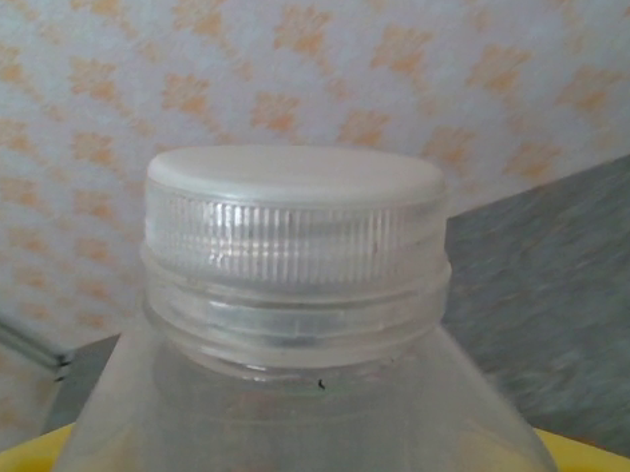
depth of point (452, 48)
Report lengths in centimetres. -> 48.5
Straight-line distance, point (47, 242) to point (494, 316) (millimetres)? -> 596
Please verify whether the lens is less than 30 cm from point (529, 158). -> No.
